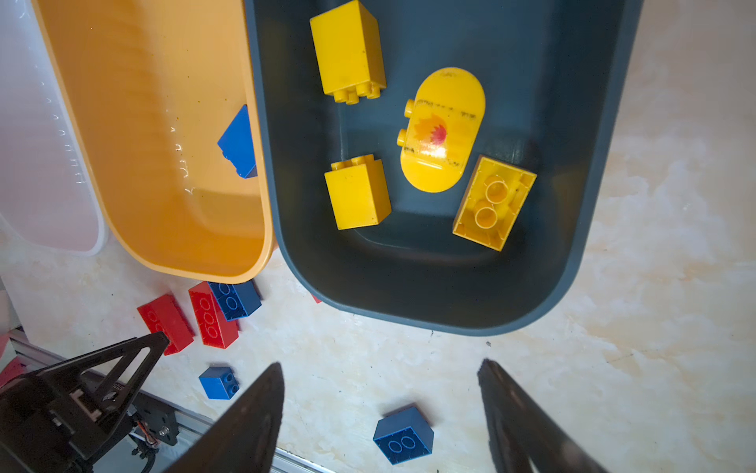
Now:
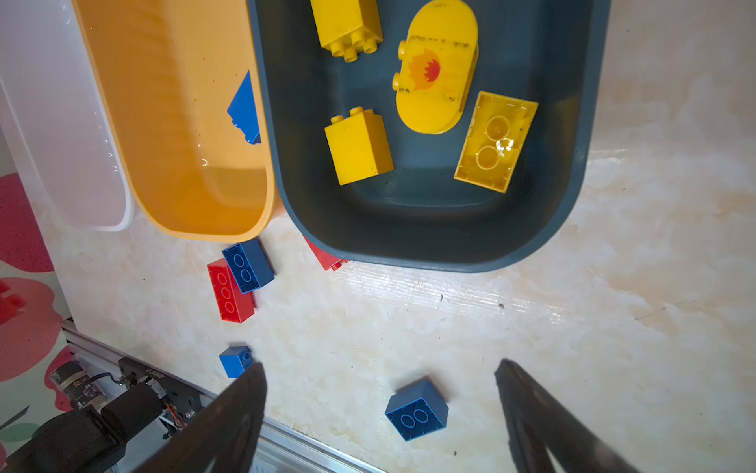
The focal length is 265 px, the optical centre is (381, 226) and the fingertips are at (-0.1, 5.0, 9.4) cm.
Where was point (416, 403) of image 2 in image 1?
[404, 431]
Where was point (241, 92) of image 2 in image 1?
[234, 126]
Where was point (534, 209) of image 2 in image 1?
[530, 271]
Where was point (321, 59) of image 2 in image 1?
[322, 100]
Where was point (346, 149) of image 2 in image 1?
[347, 197]
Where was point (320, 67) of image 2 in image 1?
[320, 108]
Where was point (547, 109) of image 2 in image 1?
[544, 180]
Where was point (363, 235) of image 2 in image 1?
[360, 280]
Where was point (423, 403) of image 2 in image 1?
[410, 432]
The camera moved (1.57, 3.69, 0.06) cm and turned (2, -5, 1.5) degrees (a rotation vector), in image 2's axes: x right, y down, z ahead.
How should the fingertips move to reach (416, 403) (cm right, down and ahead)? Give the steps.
Same point in image 1: (404, 431)
Lens distortion: small, but non-square pixels can throw off triangulation
Estimated depth ≈ 23.8 cm
Right of the camera ≈ 3.1 cm
Down from the camera ≈ 14.9 cm
From the fingertips = (right, down, depth) - fingertips = (3.1, 14.9, 23.8) - (-0.1, 5.0, 9.4) = (3.2, 9.9, 14.4) cm
Would closing now pinch that exact spot? no
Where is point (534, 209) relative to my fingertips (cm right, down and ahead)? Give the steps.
Same point in image 1: (530, 271)
Lens distortion: small
Corrected for the turn = (530, 271) rotated by (-2, 5, -1.5) degrees = (565, 279)
Parallax in y = 279 - 209 = 70 px
Pixels from centre = 279 - 226 = 53 px
Depth = (focal length * move down - pixels from centre * move ahead) / parallax = (265 * 3.69 - 53 * 0.06) / 70 = (977.85 - 3.18) / 70 = 974.67 / 70 = 13.9 cm
Right of the camera = (x - centre x) * depth / focal length = (534 - 381) * 13.9 / 265 = 8.0 cm
Down from the camera = (y - centre y) * depth / focal length = (209 - 226) * 13.9 / 265 = -0.9 cm
From the fingertips = (right, down, depth) - fingertips = (8.0, -0.9, 13.9) - (-0.1, 5.0, 9.4) = (8.1, -5.9, 4.5) cm
Would closing now pinch that exact spot? no
